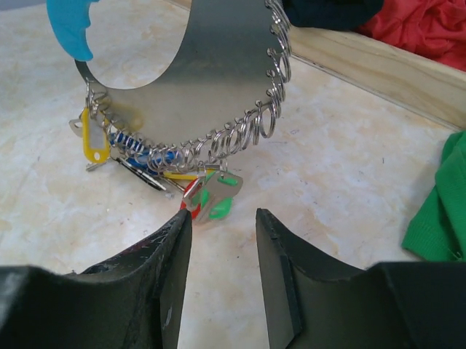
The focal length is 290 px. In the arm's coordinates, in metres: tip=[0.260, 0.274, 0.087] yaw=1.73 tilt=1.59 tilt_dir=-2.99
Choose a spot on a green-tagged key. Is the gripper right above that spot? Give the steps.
Green-tagged key: pixel (215, 200)
Where the gripper would land: (224, 274)
Error right in the picture ≈ -0.007 m
Error up in the picture ≈ 0.045 m
Picture right, in the arm's axes = (cos(yaw), sin(yaw)) = (cos(1.73), sin(1.73)) = (-0.159, 0.987)
Picture up, in the arm's axes = (-sin(yaw), cos(yaw)) = (-0.987, -0.159)
Move = error right × picture right + error up × picture up = -0.007 × (-0.159, 0.987) + 0.045 × (-0.987, -0.159) = (-0.043, -0.014) m
Target = tip + move = (0.260, 0.274) + (-0.043, -0.014) = (0.217, 0.260) m
Length of the move = √((-0.043)² + (-0.014)²) = 0.045 m
Lined up (within 0.02 m)? 0.045 ≥ 0.02, so no
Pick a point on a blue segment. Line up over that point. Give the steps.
Blue segment: pixel (72, 25)
Where the gripper would land: (224, 274)
Error right in the picture ≈ -0.092 m
Error up in the picture ≈ 0.094 m
Picture right, in the arm's axes = (cos(yaw), sin(yaw)) = (cos(1.73), sin(1.73)) = (-0.159, 0.987)
Picture up, in the arm's axes = (-sin(yaw), cos(yaw)) = (-0.987, -0.159)
Move = error right × picture right + error up × picture up = -0.092 × (-0.159, 0.987) + 0.094 × (-0.987, -0.159) = (-0.078, -0.106) m
Target = tip + move = (0.260, 0.274) + (-0.078, -0.106) = (0.182, 0.168) m
Length of the move = √((-0.078)² + (-0.106)²) = 0.132 m
Lined up to begin with (within 0.02 m)? 0.132 ≥ 0.02, so no
